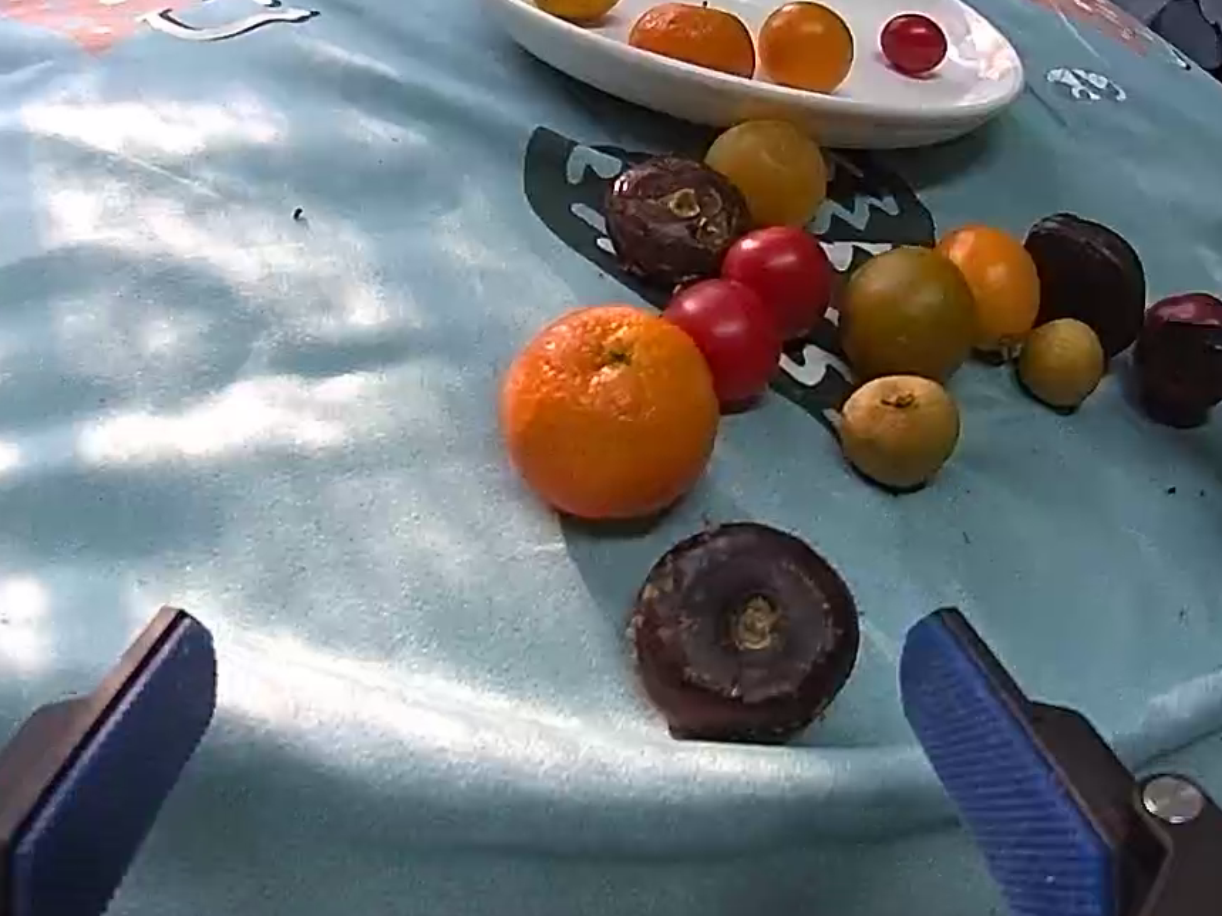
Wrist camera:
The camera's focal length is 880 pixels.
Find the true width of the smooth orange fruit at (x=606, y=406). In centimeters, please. Somewhere near 4 centimeters.
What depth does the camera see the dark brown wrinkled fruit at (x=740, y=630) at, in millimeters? I'd estimate 153 millimeters.
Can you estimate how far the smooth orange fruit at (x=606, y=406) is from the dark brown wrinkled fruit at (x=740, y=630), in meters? That's roughly 0.05 meters.
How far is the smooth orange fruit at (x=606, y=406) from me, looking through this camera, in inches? I'd say 7 inches.
